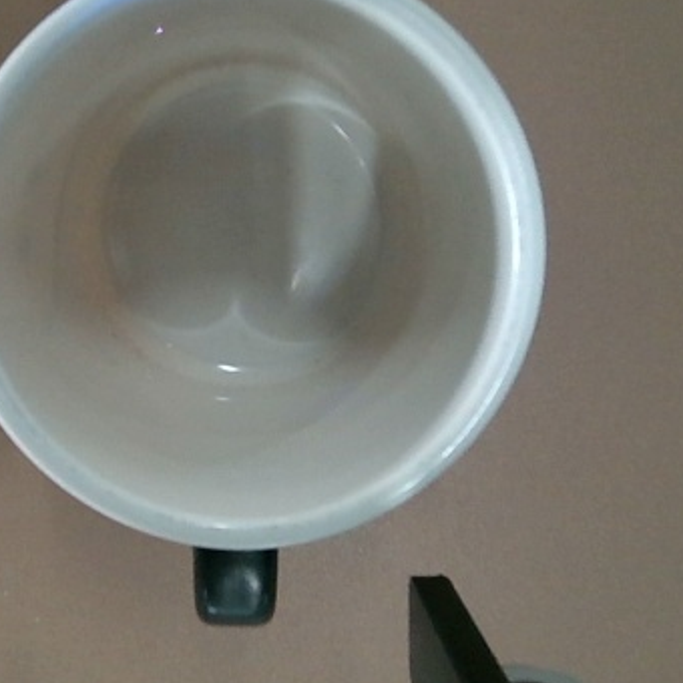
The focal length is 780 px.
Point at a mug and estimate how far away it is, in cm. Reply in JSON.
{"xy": [244, 232], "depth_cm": 20.7}
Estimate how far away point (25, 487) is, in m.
0.22
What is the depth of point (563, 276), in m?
0.21
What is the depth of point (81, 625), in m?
0.22
